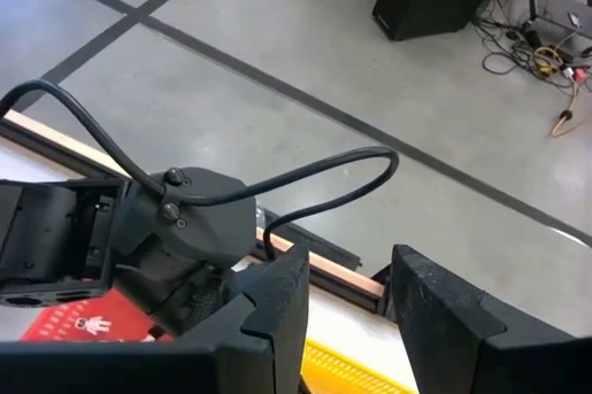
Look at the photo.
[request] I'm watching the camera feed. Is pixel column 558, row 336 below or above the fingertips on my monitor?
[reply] Below.
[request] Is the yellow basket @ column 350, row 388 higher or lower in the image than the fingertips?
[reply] Lower.
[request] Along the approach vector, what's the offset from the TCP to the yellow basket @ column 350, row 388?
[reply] 9.7in.
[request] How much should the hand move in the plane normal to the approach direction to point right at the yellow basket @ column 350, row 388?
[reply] Right: 0.8in, then down: 12.2in.
